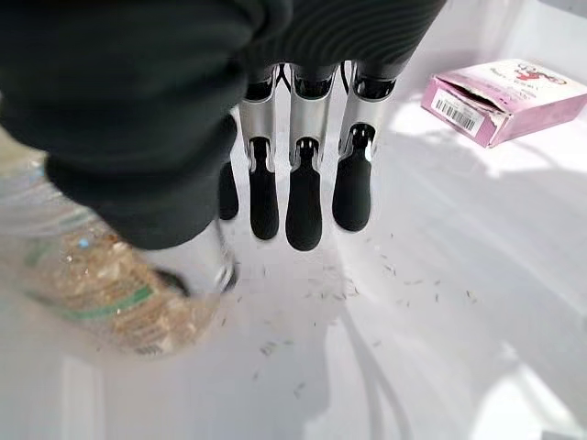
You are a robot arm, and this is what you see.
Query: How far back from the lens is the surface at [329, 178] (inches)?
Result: The camera is 7.3 inches from the surface at [329, 178].
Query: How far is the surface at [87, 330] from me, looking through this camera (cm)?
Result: Somewhere near 13.3 centimetres.
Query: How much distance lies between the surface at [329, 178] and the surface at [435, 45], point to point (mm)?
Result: Close to 128 millimetres.
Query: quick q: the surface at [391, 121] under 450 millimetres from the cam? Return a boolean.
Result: True
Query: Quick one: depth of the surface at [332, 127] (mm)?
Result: About 221 millimetres.
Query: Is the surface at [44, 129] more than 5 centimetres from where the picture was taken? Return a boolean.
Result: False
